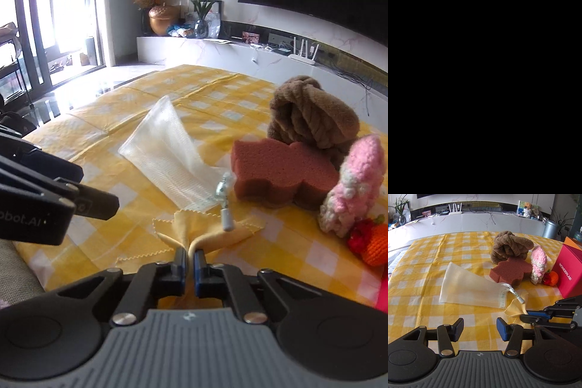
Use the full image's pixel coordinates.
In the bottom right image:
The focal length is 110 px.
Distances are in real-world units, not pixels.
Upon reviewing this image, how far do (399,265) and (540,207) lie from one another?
226.8 centimetres

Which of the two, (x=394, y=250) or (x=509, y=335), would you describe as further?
(x=394, y=250)

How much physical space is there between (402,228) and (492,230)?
142.1cm

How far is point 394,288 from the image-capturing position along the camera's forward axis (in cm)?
24.9

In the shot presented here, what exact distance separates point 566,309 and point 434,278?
30.8 centimetres

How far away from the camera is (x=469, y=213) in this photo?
1296 millimetres

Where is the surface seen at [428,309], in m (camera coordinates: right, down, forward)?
(-0.122, 0.039, 0.219)

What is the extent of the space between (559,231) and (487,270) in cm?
220.1

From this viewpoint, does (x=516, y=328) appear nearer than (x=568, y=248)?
Yes

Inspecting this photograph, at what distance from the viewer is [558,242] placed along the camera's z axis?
57.4 centimetres

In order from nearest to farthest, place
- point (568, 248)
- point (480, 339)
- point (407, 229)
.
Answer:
point (480, 339) → point (568, 248) → point (407, 229)

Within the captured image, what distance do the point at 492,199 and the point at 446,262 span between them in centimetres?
172.3

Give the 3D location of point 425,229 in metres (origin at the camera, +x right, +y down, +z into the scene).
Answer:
(-0.882, -0.930, 1.319)

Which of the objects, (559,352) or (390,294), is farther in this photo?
(390,294)

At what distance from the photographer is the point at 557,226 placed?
1305 millimetres

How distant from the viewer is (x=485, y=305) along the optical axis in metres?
0.230

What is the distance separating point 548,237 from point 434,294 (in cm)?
196.0

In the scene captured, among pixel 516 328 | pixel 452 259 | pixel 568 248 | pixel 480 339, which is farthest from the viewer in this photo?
pixel 452 259

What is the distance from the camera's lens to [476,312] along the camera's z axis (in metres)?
0.222

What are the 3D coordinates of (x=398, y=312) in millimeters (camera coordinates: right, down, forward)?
(-204, 49, 204)

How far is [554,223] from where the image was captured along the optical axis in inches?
51.51

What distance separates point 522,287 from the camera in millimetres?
276

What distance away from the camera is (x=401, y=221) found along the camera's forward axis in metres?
1.120
